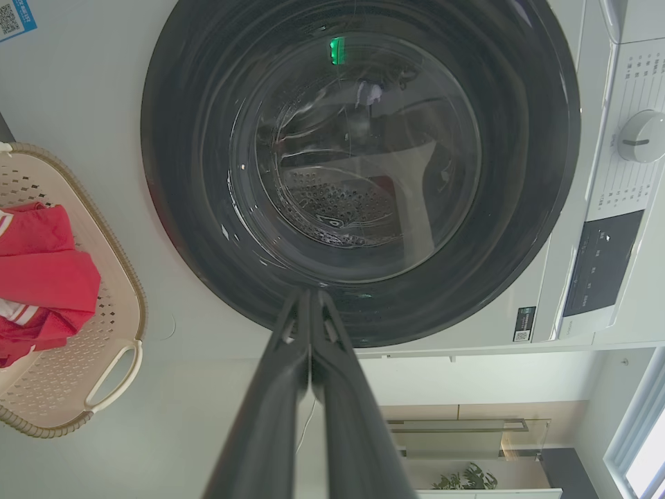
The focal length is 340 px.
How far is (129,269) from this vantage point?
42.4 cm

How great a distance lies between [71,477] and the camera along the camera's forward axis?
47.3cm

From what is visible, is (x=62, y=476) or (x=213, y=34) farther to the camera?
(x=62, y=476)

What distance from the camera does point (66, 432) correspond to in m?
0.310

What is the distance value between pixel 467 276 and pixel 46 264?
46.3cm

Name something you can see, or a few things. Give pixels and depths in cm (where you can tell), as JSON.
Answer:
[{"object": "basket", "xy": [107, 250]}, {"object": "door", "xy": [183, 174], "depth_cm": 37.1}, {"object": "dial", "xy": [647, 136]}]

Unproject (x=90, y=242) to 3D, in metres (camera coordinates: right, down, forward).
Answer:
(-0.301, -0.007, 0.402)

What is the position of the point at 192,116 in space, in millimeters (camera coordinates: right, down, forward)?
(-148, -140, 348)

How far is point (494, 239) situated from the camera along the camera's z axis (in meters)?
0.380

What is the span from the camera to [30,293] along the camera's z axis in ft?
1.036

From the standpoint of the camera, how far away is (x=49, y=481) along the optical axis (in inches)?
17.22

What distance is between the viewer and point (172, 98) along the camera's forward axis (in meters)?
0.332

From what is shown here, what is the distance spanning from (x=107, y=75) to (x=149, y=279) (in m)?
0.279

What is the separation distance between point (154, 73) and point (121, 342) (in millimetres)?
317

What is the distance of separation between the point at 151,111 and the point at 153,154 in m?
0.046

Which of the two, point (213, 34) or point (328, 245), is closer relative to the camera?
point (213, 34)

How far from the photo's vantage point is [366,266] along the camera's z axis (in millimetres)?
456
